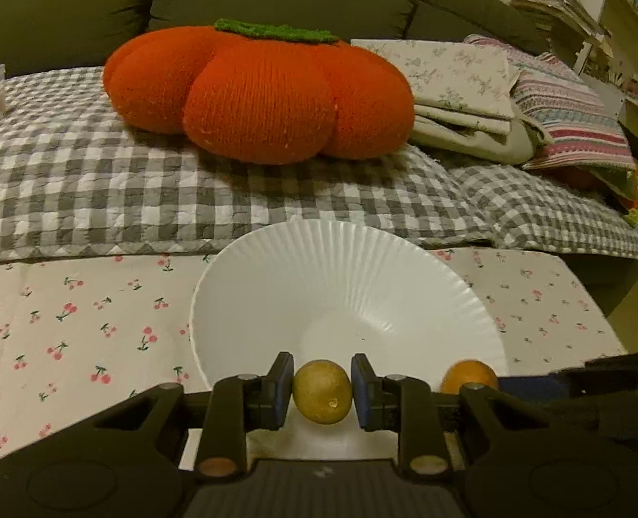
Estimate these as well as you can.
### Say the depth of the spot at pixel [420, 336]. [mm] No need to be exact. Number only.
263

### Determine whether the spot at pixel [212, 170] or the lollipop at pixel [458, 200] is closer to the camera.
no lollipop in this image

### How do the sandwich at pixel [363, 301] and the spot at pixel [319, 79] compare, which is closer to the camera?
not in the image

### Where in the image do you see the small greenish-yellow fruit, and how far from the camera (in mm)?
[321, 398], 133 mm

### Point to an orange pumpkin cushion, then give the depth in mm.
[255, 93], 262 mm

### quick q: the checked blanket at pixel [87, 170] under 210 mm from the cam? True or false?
false

